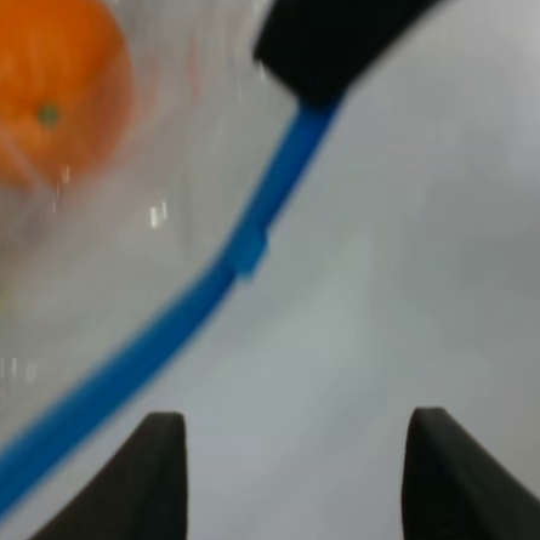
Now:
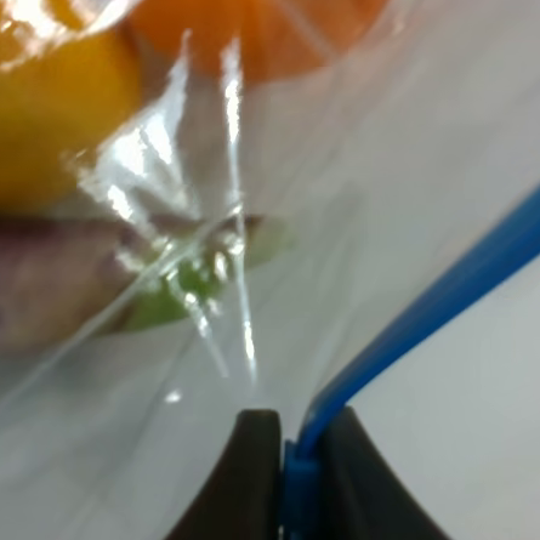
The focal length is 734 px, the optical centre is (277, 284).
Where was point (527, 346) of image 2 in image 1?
[196, 395]
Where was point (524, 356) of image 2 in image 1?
[194, 401]
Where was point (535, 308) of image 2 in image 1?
[204, 369]
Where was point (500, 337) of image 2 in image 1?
[179, 389]
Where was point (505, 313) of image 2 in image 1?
[184, 372]
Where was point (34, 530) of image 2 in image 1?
out of view
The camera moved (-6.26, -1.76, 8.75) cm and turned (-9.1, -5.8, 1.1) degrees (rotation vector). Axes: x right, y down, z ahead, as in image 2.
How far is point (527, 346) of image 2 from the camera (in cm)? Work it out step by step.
Match in image 1: (196, 395)
Lens distortion: small
With the camera's turn undone = (196, 395) rotated by (9.1, 5.8, -1.1) degrees = (272, 278)
Disparity in x = 272 − 527 = -255 px
Pixels from centre = 272 − 277 = -5 px
Depth = (focal length × move right − pixels from centre × move ahead) ÷ disparity = (734 × (-6.26) − (-5) × 8.75) ÷ (-255) = (-4594.84 − (-43.75)) ÷ (-255) = -4551.09 ÷ (-255) = 17.8 cm
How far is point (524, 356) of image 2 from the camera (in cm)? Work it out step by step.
Match in image 1: (194, 401)
Lens distortion: small
With the camera's turn undone = (194, 401) rotated by (9.1, 5.8, -1.1) degrees = (270, 284)
Disparity in x = 270 − 524 = -254 px
Pixels from centre = 270 − 277 = -7 px
Depth = (focal length × move right − pixels from centre × move ahead) ÷ disparity = (734 × (-6.26) − (-7) × 8.75) ÷ (-254) = (-4594.84 − (-61.25)) ÷ (-254) = -4533.59 ÷ (-254) = 17.8 cm
